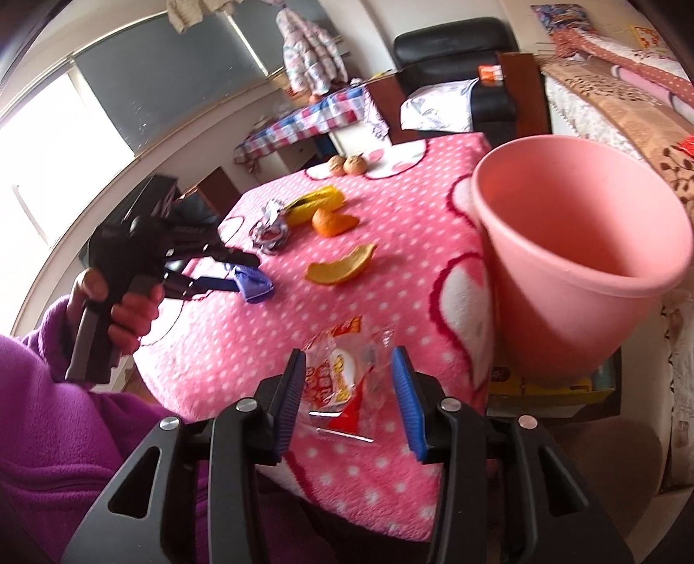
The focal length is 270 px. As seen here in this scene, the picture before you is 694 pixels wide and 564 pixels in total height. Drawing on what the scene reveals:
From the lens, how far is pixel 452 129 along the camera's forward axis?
110.7 cm

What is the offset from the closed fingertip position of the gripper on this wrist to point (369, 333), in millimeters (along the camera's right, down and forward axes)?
(12, -7, 35)

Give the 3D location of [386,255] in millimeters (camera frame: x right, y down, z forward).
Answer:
(35, -28, 244)

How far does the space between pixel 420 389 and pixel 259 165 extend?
7.667 ft

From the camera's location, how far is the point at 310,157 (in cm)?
213.7

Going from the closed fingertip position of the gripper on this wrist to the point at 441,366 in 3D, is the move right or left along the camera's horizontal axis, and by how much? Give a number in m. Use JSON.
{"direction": "right", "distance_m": 0.053}

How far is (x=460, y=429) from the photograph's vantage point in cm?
6.5

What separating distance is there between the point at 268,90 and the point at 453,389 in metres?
2.82

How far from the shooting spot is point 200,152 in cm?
165.6

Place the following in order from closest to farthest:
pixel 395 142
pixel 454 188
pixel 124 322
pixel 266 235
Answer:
pixel 124 322, pixel 454 188, pixel 266 235, pixel 395 142

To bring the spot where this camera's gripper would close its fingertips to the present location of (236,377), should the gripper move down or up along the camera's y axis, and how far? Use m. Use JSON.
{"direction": "down", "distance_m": 0.047}

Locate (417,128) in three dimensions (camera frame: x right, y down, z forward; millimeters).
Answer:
(365, -830, 1196)

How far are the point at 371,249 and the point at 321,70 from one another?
6.052 feet

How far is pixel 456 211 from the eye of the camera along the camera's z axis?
0.23 metres

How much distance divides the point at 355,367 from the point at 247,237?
1.165 ft

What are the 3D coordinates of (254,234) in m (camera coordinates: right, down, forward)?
(-0.120, -0.066, 0.323)

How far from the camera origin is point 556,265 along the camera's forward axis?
119mm

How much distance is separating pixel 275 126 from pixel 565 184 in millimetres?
1891

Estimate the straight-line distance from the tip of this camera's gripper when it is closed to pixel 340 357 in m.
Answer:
0.02

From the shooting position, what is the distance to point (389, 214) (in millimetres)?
287

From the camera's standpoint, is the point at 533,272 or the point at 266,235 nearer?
the point at 533,272

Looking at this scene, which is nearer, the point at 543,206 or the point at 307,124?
the point at 543,206

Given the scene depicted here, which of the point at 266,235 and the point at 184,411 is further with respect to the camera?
the point at 266,235

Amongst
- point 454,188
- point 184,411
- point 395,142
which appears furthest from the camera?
point 395,142

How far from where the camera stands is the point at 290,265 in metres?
0.31

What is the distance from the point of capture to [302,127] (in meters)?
1.55

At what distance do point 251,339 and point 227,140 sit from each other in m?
2.23
